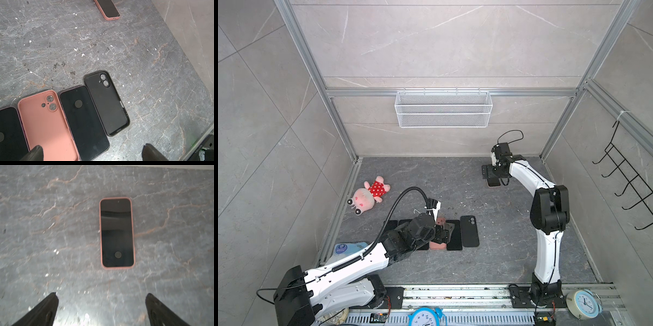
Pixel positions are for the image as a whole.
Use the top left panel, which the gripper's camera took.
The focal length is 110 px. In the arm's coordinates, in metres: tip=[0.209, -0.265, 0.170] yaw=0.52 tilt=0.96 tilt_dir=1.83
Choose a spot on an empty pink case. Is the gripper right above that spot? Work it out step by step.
Empty pink case: at (47, 138)
Spot straight below the gripper: (65, 149)
Offset right in the picture ~ -0.037 m
Offset up in the picture ~ 0.019 m
Picture right, in the arm's axes = (cos(yaw), sin(yaw)) = (cos(0.52), sin(0.52)) = (0.868, 0.497)
Picture up, in the arm's axes = (-sin(yaw), cos(yaw)) = (-0.497, 0.868)
Move = offset right * picture right + offset up * picture up = -0.037 * (0.868, 0.497) + 0.019 * (-0.497, 0.868) = (-0.042, -0.002) m
New position = tip + move = (0.209, -0.265) + (-0.042, -0.002) = (0.167, -0.267) m
Distance to move = sqrt((-0.042)**2 + (-0.002)**2) = 0.042 m
Lined up (within 0.02 m)? 0.042 >= 0.02, so no
